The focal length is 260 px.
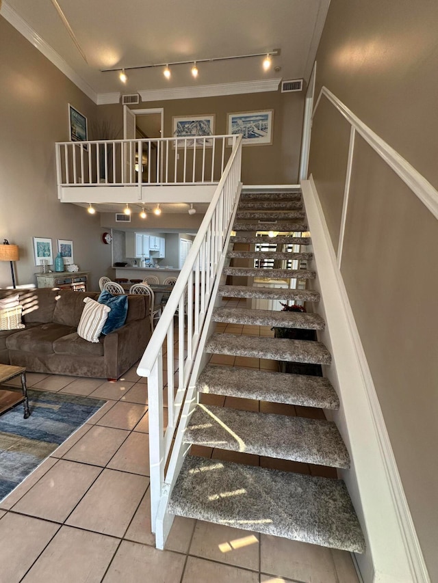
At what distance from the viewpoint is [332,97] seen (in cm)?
235

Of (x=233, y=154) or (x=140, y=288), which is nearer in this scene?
(x=233, y=154)

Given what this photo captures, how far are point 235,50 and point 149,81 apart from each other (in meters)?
1.90

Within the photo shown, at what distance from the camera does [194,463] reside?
1403mm

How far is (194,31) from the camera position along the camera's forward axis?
3896 mm

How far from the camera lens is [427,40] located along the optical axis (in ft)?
3.12

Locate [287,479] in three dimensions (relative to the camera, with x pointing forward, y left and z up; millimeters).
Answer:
(1334, -359, -984)

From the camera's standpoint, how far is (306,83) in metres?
4.92

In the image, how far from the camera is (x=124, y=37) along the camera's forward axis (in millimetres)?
4027

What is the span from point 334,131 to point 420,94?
1505mm

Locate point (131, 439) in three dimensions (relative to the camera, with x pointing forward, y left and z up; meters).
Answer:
(1.85, 0.63, -1.07)

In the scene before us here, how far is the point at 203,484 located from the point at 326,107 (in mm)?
3501

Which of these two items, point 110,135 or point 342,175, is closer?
point 342,175

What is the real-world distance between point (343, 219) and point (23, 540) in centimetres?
261

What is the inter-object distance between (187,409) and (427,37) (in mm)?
1944

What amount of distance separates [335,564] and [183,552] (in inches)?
26.8

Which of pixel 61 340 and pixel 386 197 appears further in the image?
pixel 61 340

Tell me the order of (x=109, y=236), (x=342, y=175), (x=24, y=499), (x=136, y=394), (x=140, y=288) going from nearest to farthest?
(x=24, y=499) < (x=342, y=175) < (x=136, y=394) < (x=140, y=288) < (x=109, y=236)

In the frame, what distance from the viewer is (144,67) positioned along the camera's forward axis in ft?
15.3

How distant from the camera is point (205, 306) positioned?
74.7 inches

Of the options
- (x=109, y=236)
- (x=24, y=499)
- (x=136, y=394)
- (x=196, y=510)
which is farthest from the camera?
(x=109, y=236)

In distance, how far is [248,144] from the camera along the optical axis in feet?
17.7

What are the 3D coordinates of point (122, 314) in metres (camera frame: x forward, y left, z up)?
(2.81, 1.07, -0.26)
